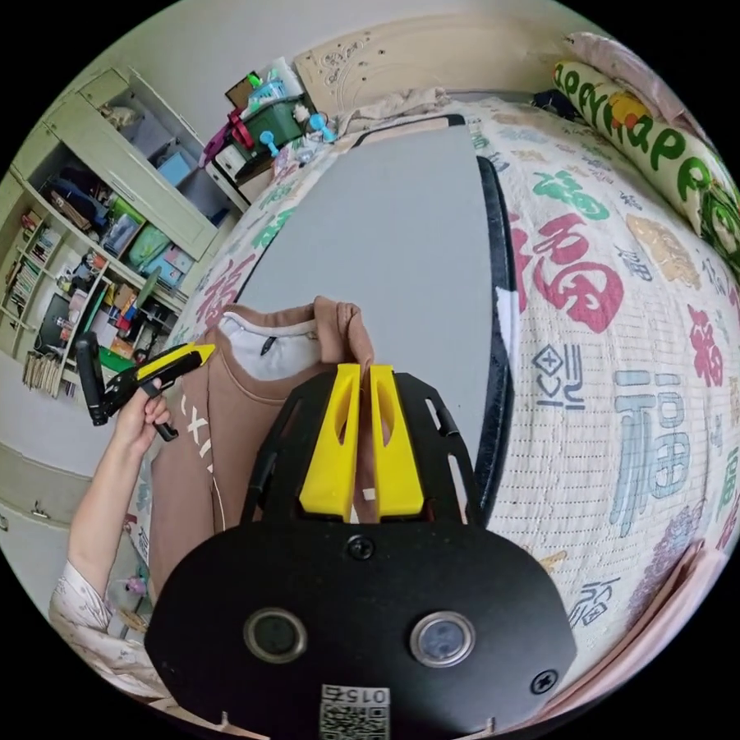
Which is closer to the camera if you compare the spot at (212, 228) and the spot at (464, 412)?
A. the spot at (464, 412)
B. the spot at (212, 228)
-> A
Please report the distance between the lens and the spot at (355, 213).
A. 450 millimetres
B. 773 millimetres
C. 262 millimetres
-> A
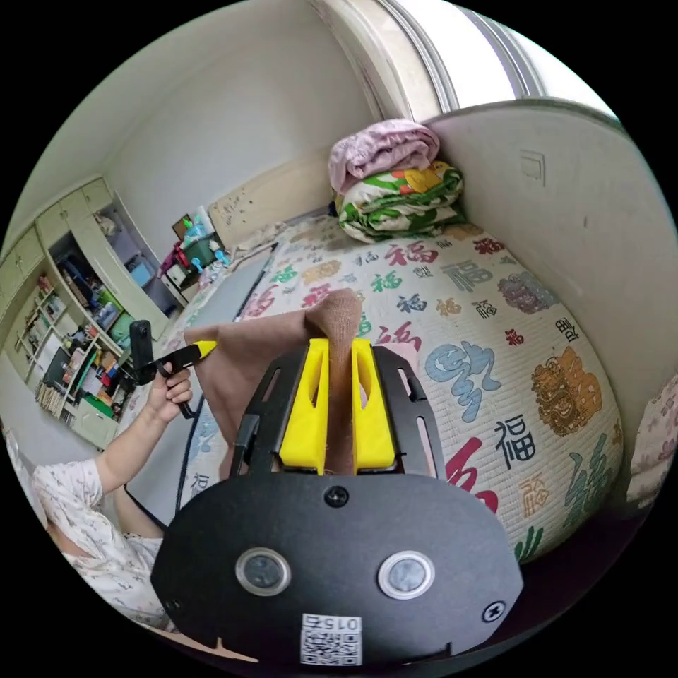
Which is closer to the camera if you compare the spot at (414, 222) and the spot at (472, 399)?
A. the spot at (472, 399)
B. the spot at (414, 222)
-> A
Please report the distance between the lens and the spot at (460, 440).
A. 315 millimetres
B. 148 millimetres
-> A
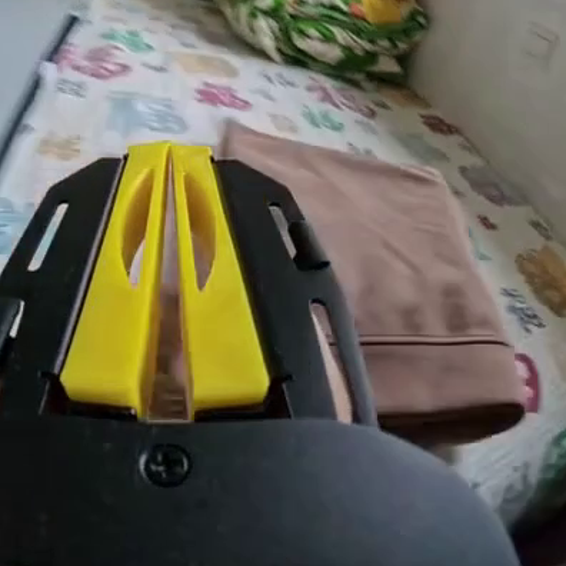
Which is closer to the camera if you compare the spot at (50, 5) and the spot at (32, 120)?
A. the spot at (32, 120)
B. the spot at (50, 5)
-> A
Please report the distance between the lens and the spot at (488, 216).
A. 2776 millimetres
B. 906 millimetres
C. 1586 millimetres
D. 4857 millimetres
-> B
